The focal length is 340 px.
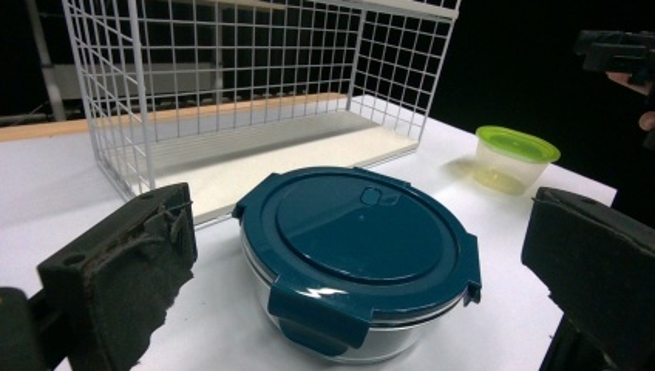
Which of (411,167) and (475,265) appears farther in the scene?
(411,167)

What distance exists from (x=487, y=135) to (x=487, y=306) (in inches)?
10.61

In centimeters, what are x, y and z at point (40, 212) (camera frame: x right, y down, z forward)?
(-24.0, 2.2, 27.8)

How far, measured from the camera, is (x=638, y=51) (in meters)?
0.309

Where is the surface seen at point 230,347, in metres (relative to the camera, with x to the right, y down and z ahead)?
(-0.059, 0.098, 0.202)

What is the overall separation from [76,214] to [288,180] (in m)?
0.189

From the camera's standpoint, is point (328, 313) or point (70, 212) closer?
point (328, 313)

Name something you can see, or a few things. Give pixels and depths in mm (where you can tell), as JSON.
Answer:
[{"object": "lime green lid", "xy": [516, 156], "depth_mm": 405}, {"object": "dark teal clip lid", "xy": [360, 251], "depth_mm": 192}, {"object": "white two-tier wire rack", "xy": [232, 85]}]

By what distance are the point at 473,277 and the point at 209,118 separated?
0.448 m

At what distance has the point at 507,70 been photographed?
3.147 ft

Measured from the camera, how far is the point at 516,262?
0.316 metres

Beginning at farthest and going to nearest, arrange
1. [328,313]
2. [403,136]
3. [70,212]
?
[403,136] > [70,212] > [328,313]

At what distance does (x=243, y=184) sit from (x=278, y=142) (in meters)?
0.117

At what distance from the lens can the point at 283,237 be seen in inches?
7.65

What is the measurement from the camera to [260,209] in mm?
214

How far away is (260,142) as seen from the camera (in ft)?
1.410

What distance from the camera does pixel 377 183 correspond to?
0.889 ft

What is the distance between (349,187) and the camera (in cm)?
25.6
